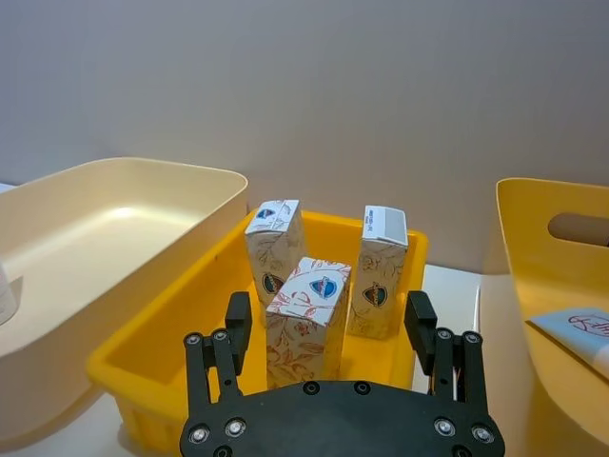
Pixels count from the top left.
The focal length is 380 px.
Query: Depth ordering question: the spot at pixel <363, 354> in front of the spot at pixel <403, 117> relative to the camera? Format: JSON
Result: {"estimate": true}
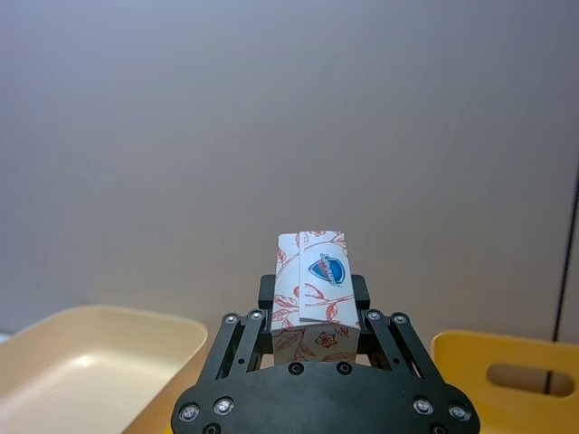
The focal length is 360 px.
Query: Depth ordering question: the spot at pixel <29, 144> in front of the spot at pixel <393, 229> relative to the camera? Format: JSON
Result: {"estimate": false}
